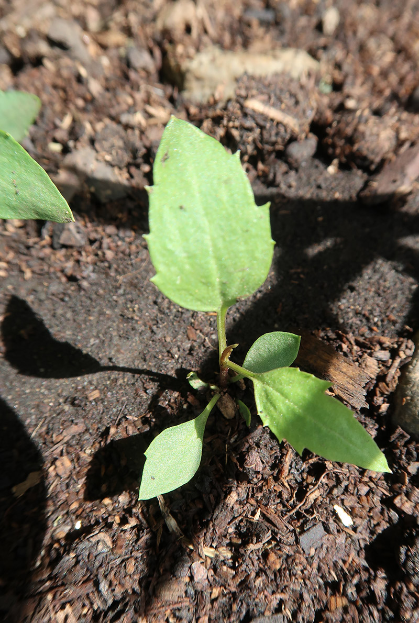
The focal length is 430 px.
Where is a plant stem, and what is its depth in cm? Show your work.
Location: (222, 346)
Edges: (221, 307), (223, 389)
Apparent size = √((223 − 221)² + (389 − 307)²) = 82 px
True size ≈ 1.9 cm
Depth = focal length × true size ÷ apparent size = 430 × 1.9 ÷ 82 = 10.0 cm
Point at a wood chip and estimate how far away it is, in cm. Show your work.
Location: (334, 370)
Edges: (301, 342), (367, 403)
Apparent size = √((367 − 301)² + (403 − 342)²) = 90 px
True size ≈ 2.3 cm
Depth = focal length × true size ÷ apparent size = 430 × 2.3 ÷ 90 = 11.0 cm
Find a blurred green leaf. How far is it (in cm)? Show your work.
Location: (272, 351)
Edges: (243, 365), (300, 338)
Apparent size = √((300 − 243)² + (365 − 338)²) = 63 px
True size ≈ 1.4 cm
Depth = focal length × true size ÷ apparent size = 430 × 1.4 ÷ 63 = 9.6 cm
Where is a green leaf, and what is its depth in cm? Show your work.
Location: (204, 223)
Edges: (183, 121), (222, 306)
Apparent size = √((222 − 183)² + (306 − 121)²) = 189 px
True size ≈ 3.7 cm
Depth = focal length × true size ÷ apparent size = 430 × 3.7 ÷ 189 = 8.4 cm
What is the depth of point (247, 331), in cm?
12.0
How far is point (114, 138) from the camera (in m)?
0.147
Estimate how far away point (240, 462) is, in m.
0.100
